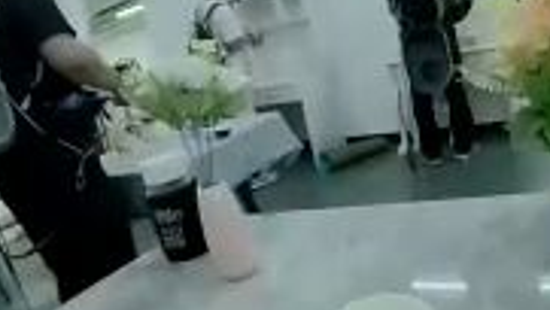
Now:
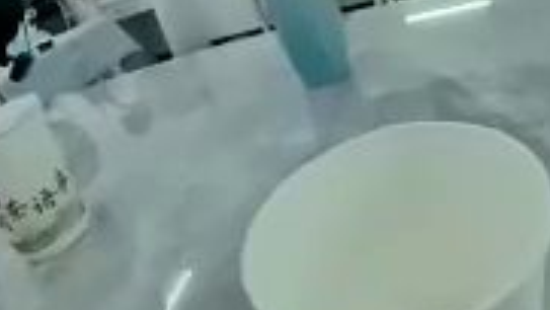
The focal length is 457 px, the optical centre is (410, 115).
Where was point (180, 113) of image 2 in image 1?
[467, 289]
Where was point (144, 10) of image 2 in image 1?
[293, 100]
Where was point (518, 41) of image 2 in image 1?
out of view
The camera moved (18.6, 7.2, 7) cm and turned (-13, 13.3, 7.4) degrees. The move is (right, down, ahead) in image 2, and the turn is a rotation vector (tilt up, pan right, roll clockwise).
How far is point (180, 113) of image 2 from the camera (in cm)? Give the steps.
In image 1: (467, 289)
Lens distortion: too large to triangulate
Depth ~ 41.7 cm
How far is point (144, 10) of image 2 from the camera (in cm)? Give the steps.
In image 1: (293, 100)
Lens distortion: too large to triangulate
Depth ~ 310.1 cm
